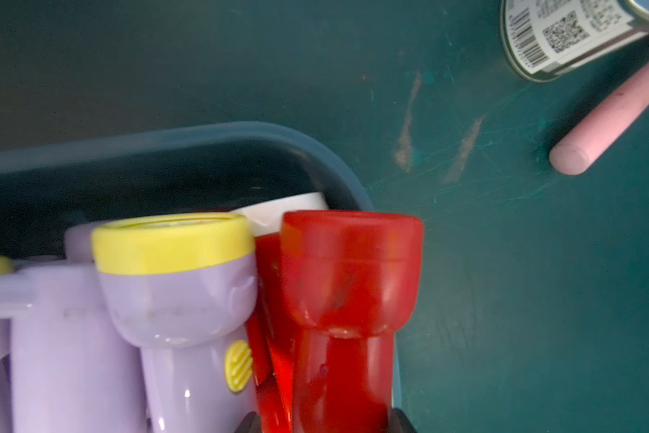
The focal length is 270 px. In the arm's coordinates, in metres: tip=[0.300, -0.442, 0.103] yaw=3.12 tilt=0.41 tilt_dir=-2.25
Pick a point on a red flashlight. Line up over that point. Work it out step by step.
Red flashlight: pixel (342, 292)
Going straight down, the gripper lands at: (323, 408)
Error right in the image ≈ 0.002 m
Error up in the image ≈ 0.042 m
Image right, in the arm's axes = (cos(yaw), sin(yaw)) = (cos(3.12), sin(3.12)) = (-1.000, 0.022)
Image up, in the arm's axes = (-sin(yaw), cos(yaw)) = (-0.022, -1.000)
Move = error right * image right + error up * image up = 0.002 * (-1.000, 0.022) + 0.042 * (-0.022, -1.000) = (-0.003, -0.042) m
Target = tip + move = (0.300, -0.442) + (-0.003, -0.042) = (0.297, -0.484) m
Length of the move = sqrt((-0.003)^2 + (-0.042)^2) = 0.042 m
Lined up before the move (within 0.02 m)? 0.042 >= 0.02, so no
